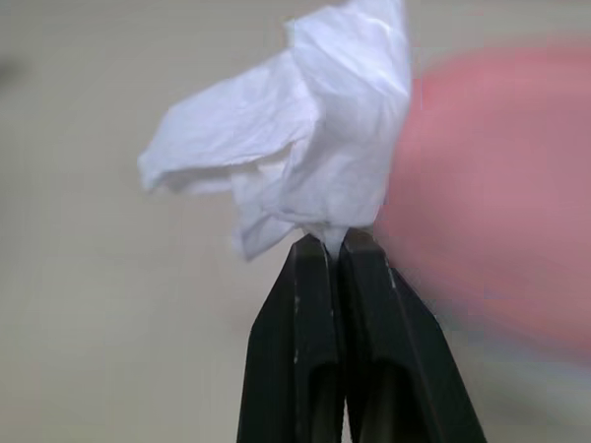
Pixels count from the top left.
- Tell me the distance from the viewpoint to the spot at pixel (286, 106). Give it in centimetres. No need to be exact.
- 11 cm
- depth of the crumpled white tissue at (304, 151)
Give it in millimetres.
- 87 mm
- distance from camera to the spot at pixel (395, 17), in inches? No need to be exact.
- 4 in
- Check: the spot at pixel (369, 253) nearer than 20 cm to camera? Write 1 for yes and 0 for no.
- 1
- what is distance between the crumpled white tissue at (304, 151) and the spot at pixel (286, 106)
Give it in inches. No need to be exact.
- 1 in
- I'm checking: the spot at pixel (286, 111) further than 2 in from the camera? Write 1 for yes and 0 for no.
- 1
